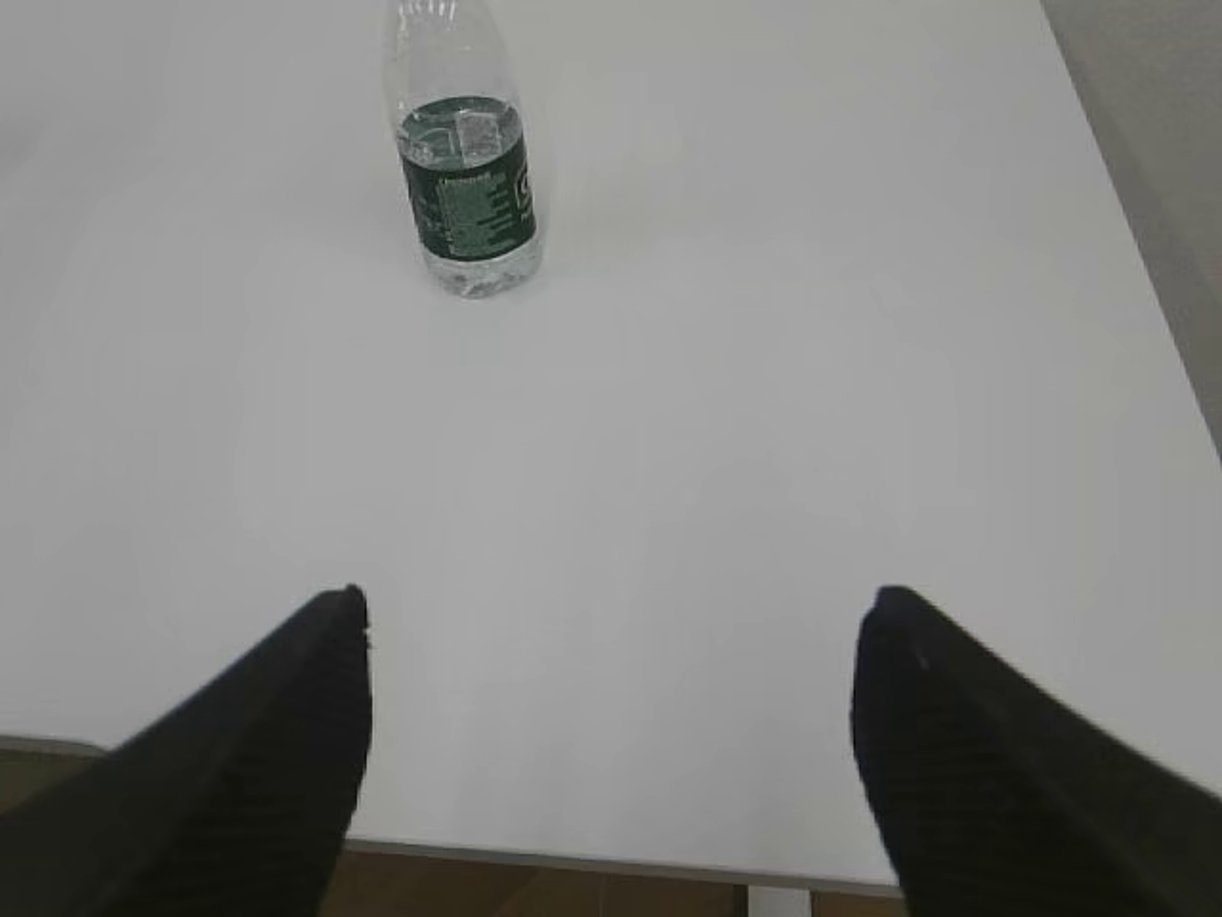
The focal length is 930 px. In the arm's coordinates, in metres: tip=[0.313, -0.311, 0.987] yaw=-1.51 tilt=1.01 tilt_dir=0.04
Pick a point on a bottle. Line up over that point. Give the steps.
Bottle: at (468, 172)
Spot straight below the gripper: (575, 879)
Error right in the picture ≈ -0.050 m
Error up in the picture ≈ 0.283 m
Picture right, in the arm's axes = (cos(yaw), sin(yaw)) = (cos(-1.51), sin(-1.51)) = (0.061, -0.998)
Picture up, in the arm's axes = (-sin(yaw), cos(yaw)) = (0.998, 0.061)
Move = error right * picture right + error up * picture up = -0.050 * (0.061, -0.998) + 0.283 * (0.998, 0.061) = (0.279, 0.067) m
Goal = tip + move = (0.313, -0.311) + (0.279, 0.067) = (0.592, -0.244) m
Distance to move = sqrt(0.279^2 + 0.067^2) = 0.287 m
Lined up to begin with (within 0.02 m)? 0.287 >= 0.02, so no
